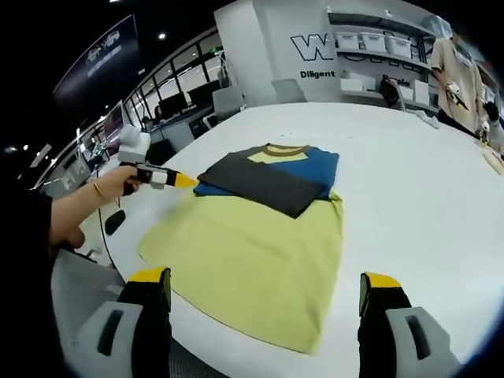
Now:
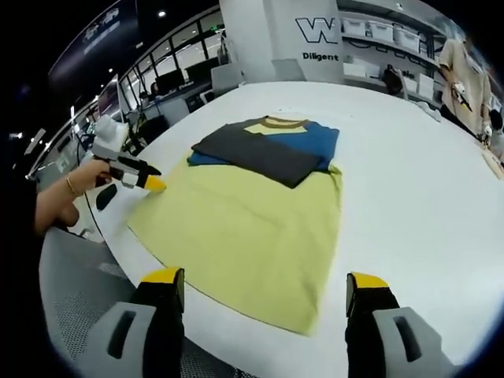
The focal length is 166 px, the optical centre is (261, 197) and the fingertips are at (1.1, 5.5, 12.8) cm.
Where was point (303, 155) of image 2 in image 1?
[305, 183]
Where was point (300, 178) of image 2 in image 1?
[302, 207]
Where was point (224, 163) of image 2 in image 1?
[229, 194]
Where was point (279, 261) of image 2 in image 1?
[283, 289]
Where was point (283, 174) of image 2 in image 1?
[286, 204]
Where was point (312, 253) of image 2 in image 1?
[315, 280]
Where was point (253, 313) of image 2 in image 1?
[259, 334]
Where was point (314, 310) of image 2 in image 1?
[317, 332]
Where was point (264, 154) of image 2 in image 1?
[267, 184]
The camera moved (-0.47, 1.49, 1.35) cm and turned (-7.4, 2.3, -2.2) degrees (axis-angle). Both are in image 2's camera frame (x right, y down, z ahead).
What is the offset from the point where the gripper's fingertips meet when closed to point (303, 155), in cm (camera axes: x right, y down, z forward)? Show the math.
In image 1: (305, 183)
Lens distortion: small
Without the rotation = (305, 183) rotated by (7.4, -2.3, 2.2) degrees = (300, 163)
Shift in y = 163 - 155 = 8 px, too small to triangulate
Depth ≈ 29.1 cm
Right of the camera ≈ 7.6 cm
Down from the camera ≈ -7.7 cm
From the fingertips = (right, down, depth) - fingertips = (7.6, -7.7, 29.1) - (1.1, 5.5, 12.8) = (6.5, -13.2, 16.3) cm
Between the fingers? no
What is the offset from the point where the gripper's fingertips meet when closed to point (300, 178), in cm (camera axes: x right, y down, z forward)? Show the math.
In image 1: (302, 207)
Lens distortion: small
Without the rotation = (302, 207) rotated by (7.4, -2.3, 2.2) degrees = (295, 187)
Shift in y = 187 - 178 = 9 px, too small to triangulate
Depth ≈ 25.5 cm
Right of the camera = (x - centre x) · depth / focal length = (300 - 261) · 25.5 / 166 = 6.0 cm
Down from the camera = (y - centre y) · depth / focal length = (178 - 197) · 25.5 / 166 = -2.9 cm
From the fingertips = (right, down, depth) - fingertips = (6.0, -2.9, 25.5) - (1.1, 5.5, 12.8) = (4.9, -8.4, 12.7) cm
Between the fingers? no
